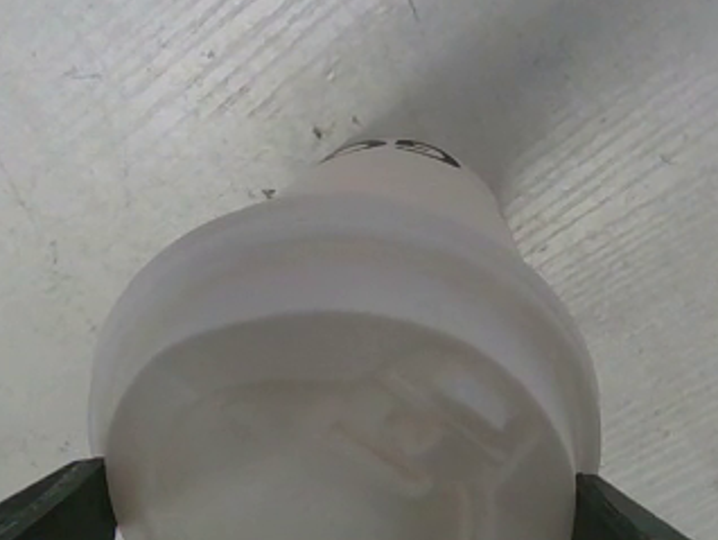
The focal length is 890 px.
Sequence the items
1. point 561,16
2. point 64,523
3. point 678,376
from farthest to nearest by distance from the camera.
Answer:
point 678,376
point 561,16
point 64,523

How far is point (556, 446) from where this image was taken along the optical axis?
0.13m

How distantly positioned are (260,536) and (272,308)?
0.137 feet

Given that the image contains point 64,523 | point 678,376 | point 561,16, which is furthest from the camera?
point 678,376

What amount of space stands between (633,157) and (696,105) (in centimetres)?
2.1

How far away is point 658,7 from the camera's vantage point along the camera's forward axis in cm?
23.6

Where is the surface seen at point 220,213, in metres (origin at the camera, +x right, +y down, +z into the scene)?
(-0.042, -0.016, 0.271)

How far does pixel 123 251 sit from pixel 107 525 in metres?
0.15

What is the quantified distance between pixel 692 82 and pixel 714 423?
10.6 centimetres

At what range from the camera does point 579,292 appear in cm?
26.6

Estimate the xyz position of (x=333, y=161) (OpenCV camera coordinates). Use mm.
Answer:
(-7, -28, 240)

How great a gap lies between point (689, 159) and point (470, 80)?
0.210ft

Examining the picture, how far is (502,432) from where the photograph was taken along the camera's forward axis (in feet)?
0.42

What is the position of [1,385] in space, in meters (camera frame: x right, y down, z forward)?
(-0.123, 0.040, 0.303)

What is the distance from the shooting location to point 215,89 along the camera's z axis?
25.8 centimetres

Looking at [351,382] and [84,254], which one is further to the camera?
[84,254]

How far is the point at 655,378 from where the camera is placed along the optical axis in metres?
0.27

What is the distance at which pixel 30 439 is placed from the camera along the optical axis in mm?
310

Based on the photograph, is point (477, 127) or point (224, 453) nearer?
point (224, 453)

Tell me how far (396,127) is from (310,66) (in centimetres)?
2.9

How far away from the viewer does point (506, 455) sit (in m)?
0.13

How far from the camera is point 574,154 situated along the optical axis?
25.2 cm

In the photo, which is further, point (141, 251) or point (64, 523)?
point (141, 251)
